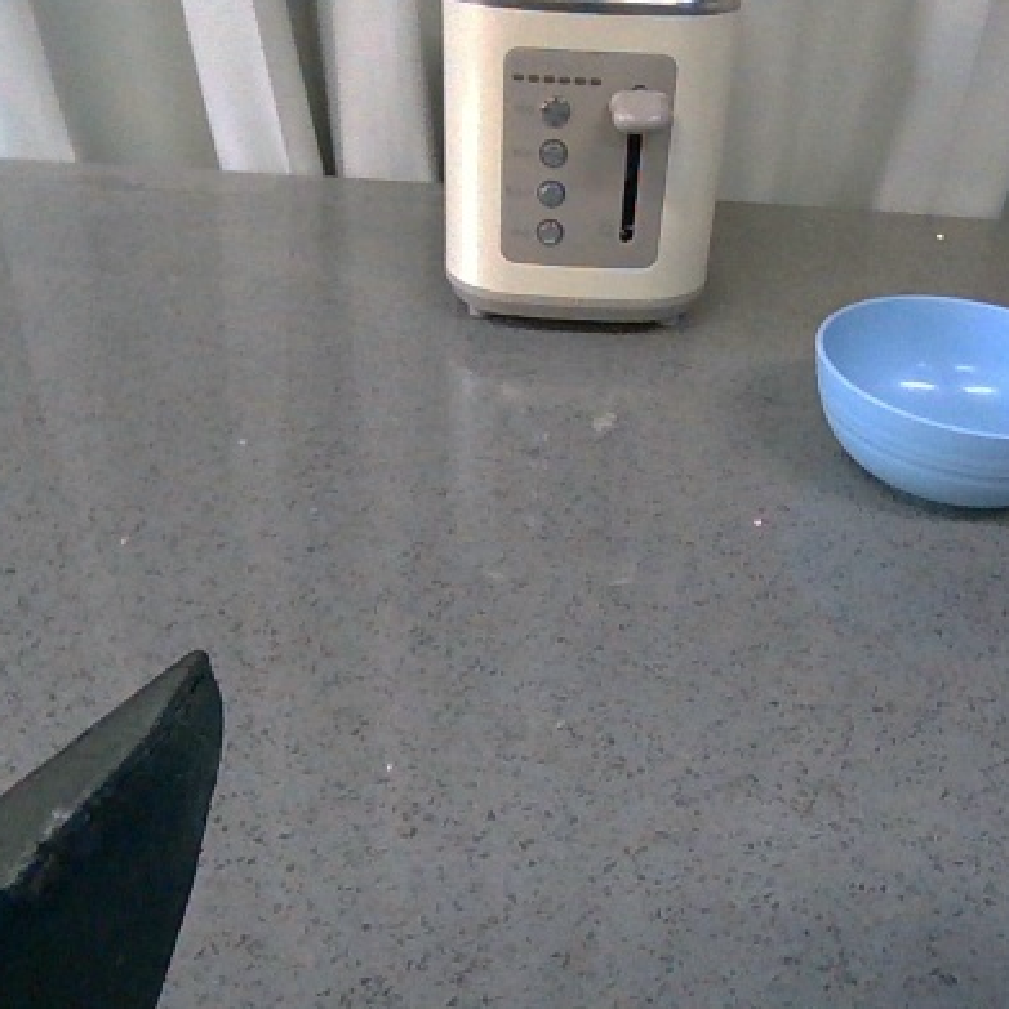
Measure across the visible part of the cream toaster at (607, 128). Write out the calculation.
Real size ≈ 14.0 cm
Edge pixels: (447, 122), (721, 133)
Apparent size = sqrt((721 - 447)^2 + (133 - 122)^2) = 274 px
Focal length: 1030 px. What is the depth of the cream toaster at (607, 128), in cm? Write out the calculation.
Depth = focal length * real size / apparent size = 1030 * 14.0 / 274 = 52.6 cm
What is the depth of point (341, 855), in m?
0.292
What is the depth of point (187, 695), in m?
0.091
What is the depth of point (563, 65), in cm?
49.9
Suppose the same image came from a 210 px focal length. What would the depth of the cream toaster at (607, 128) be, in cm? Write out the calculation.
Depth = focal length * real size / apparent size = 210 * 14.0 / 274 = 10.7 cm
